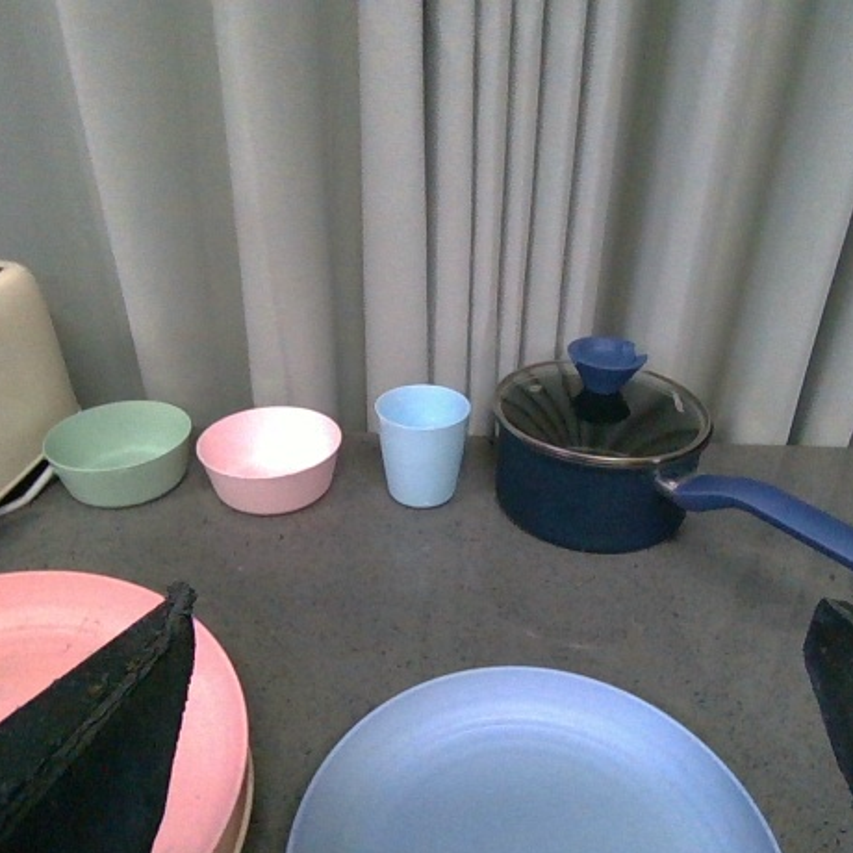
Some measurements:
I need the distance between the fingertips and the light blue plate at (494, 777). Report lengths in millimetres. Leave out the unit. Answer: 321
